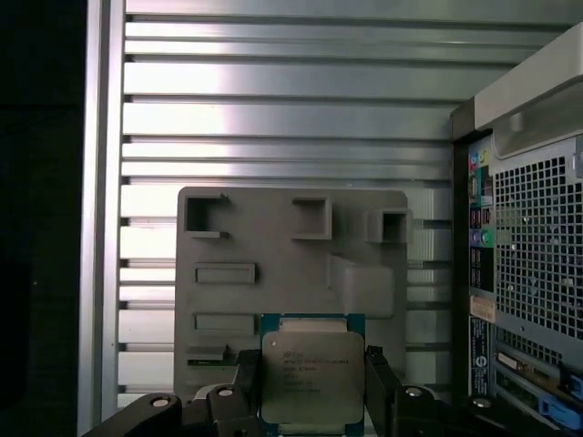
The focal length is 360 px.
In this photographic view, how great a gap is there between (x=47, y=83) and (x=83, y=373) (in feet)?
3.897

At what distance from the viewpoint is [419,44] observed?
35.6cm

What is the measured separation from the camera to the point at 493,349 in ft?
1.048

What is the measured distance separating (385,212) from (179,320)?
212 millimetres

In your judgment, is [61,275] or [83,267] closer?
[83,267]

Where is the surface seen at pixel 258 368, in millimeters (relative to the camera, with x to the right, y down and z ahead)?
(-13, 58, 143)

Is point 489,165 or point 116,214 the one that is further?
point 116,214

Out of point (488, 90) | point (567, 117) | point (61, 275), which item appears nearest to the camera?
point (567, 117)

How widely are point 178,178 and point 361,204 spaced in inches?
6.96

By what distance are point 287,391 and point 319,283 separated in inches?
7.70

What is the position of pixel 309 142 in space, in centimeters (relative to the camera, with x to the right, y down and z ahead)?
(1.9, -7.8, 35.2)

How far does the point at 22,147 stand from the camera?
46.13 inches

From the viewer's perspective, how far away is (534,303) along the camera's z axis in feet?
0.813

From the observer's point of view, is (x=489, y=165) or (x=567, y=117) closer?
(x=567, y=117)

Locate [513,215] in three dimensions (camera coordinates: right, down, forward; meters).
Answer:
(0.170, -0.005, 0.273)

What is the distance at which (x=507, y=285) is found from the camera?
0.917ft

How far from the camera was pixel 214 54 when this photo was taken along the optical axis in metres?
0.351

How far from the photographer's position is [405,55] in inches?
14.01

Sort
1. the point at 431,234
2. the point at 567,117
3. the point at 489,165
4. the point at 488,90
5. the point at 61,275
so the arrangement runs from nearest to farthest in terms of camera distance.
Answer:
1. the point at 567,117
2. the point at 488,90
3. the point at 489,165
4. the point at 431,234
5. the point at 61,275

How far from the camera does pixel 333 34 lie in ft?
1.164

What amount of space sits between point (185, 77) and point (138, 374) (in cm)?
28.9

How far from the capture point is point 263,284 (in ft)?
1.114

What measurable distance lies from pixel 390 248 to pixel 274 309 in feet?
0.408
